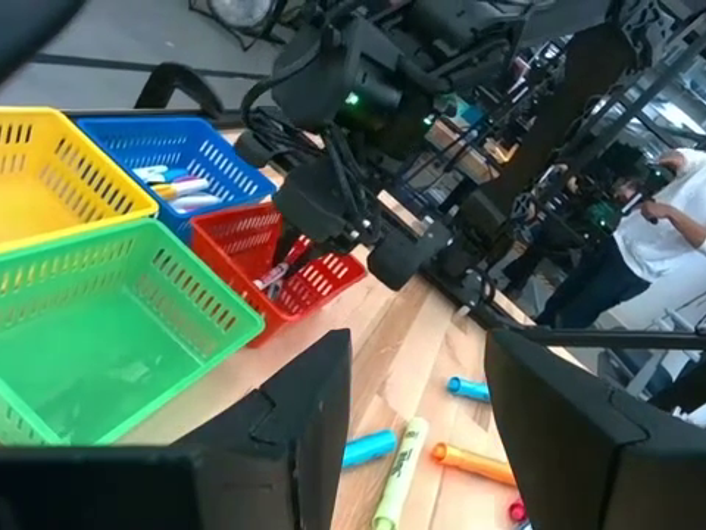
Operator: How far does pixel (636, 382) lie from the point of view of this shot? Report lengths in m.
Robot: 2.183 meters
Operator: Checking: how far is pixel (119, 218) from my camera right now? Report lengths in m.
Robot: 0.318 meters
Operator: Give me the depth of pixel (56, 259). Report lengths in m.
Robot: 0.281 meters
